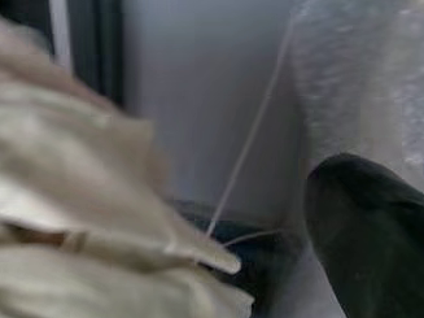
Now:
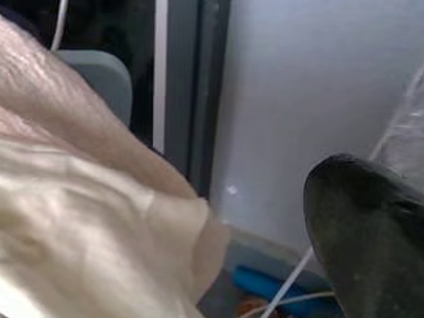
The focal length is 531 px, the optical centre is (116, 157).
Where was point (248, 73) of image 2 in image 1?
[145, 46]
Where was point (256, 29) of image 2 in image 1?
[146, 3]
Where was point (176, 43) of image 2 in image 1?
[75, 26]
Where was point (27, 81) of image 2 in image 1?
out of view
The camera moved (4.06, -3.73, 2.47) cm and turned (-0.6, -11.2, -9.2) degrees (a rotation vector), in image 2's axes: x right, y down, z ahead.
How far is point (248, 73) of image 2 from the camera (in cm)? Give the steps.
Same point in image 1: (145, 46)
Lens distortion: small
With the camera's turn undone = (145, 46) rotated by (0.6, 11.2, 9.2) degrees = (270, 51)
Parallax in x = 270 - 248 = 22 px
Pixels from centre = 270 - 116 = 154 px
Depth = (focal length * move right - pixels from centre * move ahead) / parallax = (531 * 4.06 - 154 * 2.47) / 22 = (2155.86 - 380.38) / 22 = 1775.48 / 22 = 80.7 cm
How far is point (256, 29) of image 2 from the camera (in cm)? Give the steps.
Same point in image 1: (146, 3)
Lens distortion: small
With the camera's turn undone = (146, 3) rotated by (0.6, 11.2, 9.2) degrees = (279, 7)
Parallax in x = 279 - 256 = 23 px
Pixels from centre = 279 - 116 = 163 px
Depth = (focal length * move right - pixels from centre * move ahead) / parallax = (531 * 4.06 - 163 * 2.47) / 23 = (2155.86 - 402.61) / 23 = 1753.25 / 23 = 76.2 cm
